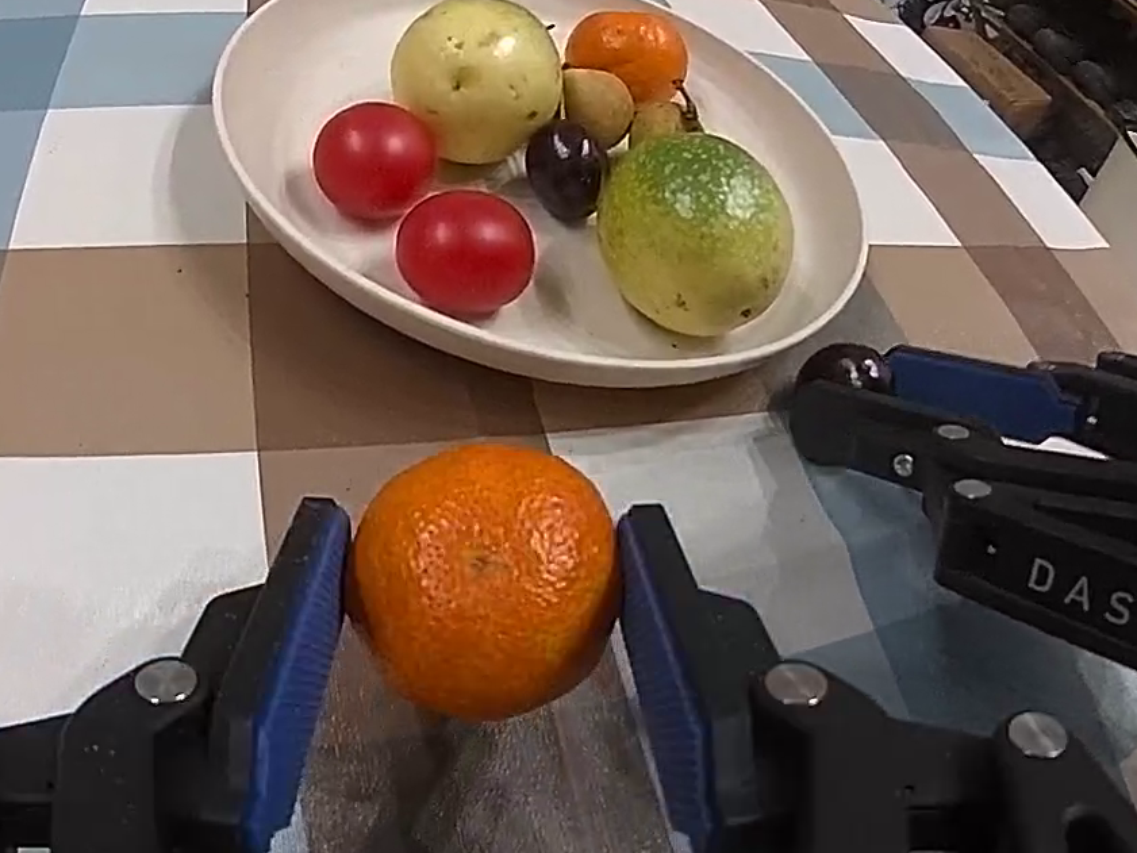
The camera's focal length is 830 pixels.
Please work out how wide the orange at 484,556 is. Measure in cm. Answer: 3.6 cm
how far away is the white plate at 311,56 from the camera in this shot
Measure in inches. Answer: 10.3 in
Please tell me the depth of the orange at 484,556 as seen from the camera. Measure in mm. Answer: 106 mm
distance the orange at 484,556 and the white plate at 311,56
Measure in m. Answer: 0.201 m
